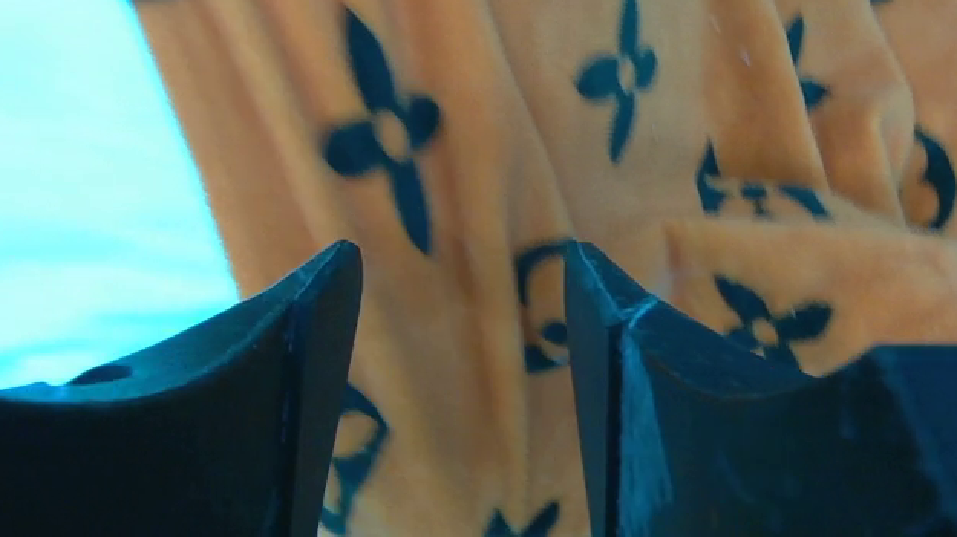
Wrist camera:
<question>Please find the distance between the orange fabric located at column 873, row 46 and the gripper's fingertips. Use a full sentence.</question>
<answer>Measured at the fingertips, my distance to the orange fabric located at column 873, row 46 is 0.213 meters.</answer>
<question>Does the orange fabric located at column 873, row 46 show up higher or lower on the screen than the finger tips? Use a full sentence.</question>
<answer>The orange fabric located at column 873, row 46 is higher in the shot.</answer>
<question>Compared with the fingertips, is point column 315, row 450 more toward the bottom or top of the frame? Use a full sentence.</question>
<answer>Point column 315, row 450 is closer to the bottom edge than the fingertips.</answer>
